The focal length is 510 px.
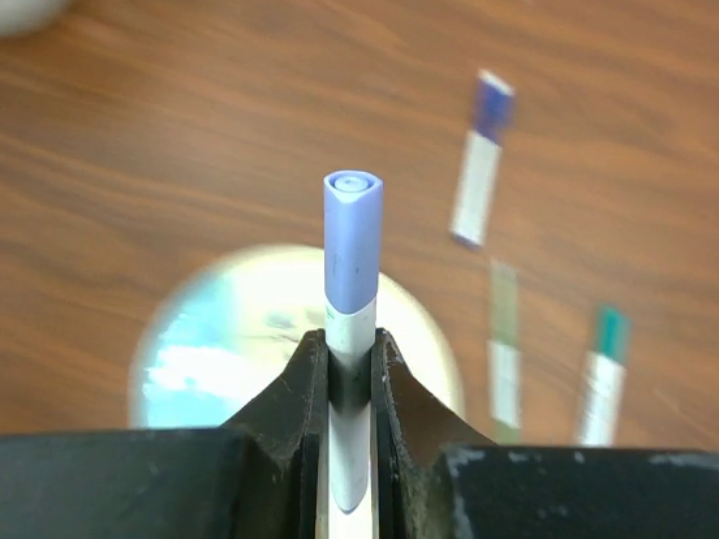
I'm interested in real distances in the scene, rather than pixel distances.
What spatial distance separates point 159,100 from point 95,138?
5.5 cm

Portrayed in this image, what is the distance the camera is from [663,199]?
0.33 meters

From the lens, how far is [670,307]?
12.64 inches

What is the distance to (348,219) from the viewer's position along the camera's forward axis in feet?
0.34

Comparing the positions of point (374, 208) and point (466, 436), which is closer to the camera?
point (466, 436)

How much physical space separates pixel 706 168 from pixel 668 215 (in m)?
0.04

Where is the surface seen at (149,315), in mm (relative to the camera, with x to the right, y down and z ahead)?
(-147, 32, 355)

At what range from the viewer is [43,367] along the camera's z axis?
1.185 ft

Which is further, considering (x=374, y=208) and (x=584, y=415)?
(x=584, y=415)

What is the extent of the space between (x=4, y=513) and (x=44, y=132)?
1.373ft

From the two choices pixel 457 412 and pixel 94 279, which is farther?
pixel 94 279

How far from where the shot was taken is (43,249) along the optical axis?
0.37 metres

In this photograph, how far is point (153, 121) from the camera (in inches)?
14.38

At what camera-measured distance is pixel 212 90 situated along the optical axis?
362 mm

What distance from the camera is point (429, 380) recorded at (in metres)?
0.32

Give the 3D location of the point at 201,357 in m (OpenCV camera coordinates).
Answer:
(-0.106, 0.059, 0.342)

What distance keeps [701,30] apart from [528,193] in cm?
15.2

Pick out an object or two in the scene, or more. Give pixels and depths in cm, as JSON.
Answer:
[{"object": "white pen", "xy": [348, 331], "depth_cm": 12.0}, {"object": "round plate", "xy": [228, 337], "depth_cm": 34.1}, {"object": "purple cap", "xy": [352, 240], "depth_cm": 10.7}]
